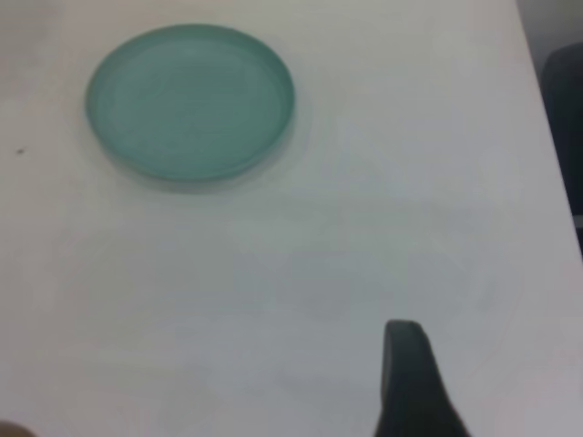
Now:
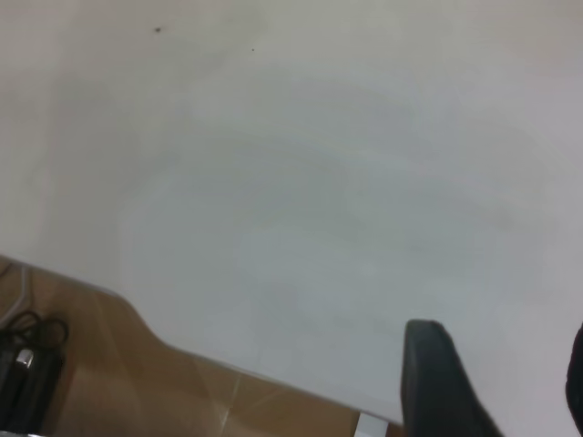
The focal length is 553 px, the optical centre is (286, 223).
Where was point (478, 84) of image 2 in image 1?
[331, 140]
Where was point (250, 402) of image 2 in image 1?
out of view
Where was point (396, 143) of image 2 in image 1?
[269, 206]
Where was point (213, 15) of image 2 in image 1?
[71, 124]
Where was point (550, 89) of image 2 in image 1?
[394, 133]
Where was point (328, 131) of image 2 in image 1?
[202, 209]
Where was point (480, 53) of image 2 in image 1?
[327, 114]
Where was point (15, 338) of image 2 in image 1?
out of view
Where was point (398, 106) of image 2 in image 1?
[263, 173]
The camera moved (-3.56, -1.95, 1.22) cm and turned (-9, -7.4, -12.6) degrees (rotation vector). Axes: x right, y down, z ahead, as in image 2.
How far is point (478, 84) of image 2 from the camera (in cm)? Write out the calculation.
Match in image 1: (331, 140)
Lens distortion: small
With the camera's turn undone = (331, 140) rotated by (9, 7.4, 12.6) degrees = (435, 67)
Disparity in x = 435 - 478 = -43 px
Pixels from centre = 435 - 286 = 149 px
Depth = (focal length · move right - pixels from centre · move ahead) / disparity = (553 · (-3.56) - 149 · 1.22) / (-43) = (-1968.68 - 181.78) / (-43) = -2150.46 / (-43) = 50.0 cm
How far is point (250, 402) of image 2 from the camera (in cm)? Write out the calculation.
Match in image 1: out of view, so can't triangulate
Estimated depth ≈ 121.4 cm
